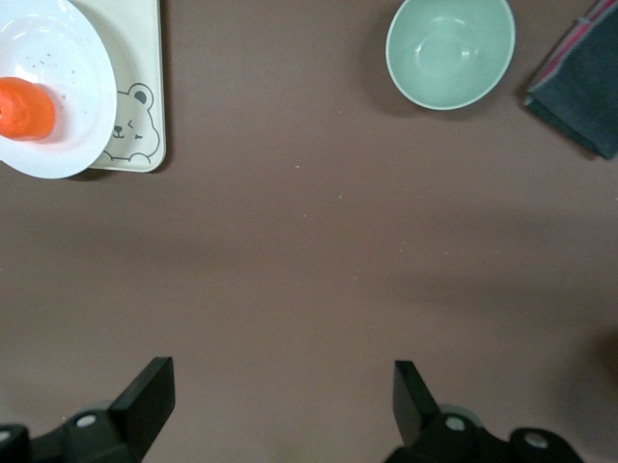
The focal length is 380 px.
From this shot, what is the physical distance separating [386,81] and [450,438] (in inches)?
16.00

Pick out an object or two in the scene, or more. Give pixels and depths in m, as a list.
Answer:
- plate [58,39]: 0.475 m

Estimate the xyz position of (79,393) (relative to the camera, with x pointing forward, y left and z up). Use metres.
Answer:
(0.628, 0.394, -0.272)

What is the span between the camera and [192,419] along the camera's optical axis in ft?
1.98

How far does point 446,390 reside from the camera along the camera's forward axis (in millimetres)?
519

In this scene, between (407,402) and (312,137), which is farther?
(312,137)

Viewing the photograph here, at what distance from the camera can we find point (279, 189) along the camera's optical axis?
48.3 cm

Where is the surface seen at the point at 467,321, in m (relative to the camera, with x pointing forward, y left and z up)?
(0.488, -0.205, -0.117)

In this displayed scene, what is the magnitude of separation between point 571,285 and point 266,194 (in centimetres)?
39.7

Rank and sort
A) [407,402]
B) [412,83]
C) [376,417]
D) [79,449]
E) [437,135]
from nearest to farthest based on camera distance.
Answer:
[79,449], [407,402], [412,83], [437,135], [376,417]

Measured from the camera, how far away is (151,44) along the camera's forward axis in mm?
459

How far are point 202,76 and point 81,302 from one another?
393 mm

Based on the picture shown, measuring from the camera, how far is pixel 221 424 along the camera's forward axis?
1.961 feet

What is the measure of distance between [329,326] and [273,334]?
0.273 feet

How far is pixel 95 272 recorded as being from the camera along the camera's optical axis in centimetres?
55.8

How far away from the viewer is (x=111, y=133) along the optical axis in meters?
0.49

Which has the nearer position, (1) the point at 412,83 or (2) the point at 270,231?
(1) the point at 412,83

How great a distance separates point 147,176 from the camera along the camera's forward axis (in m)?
0.51
